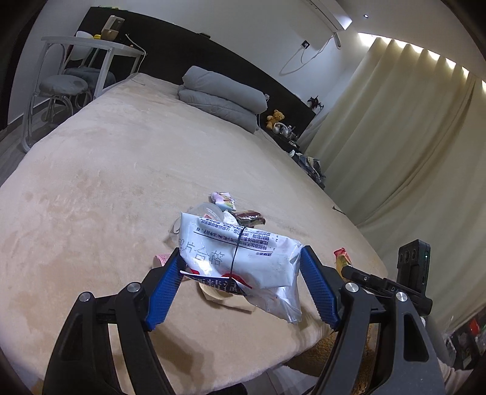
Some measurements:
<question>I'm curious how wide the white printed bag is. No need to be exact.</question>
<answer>4cm</answer>
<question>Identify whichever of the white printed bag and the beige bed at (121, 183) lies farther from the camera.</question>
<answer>The beige bed</answer>
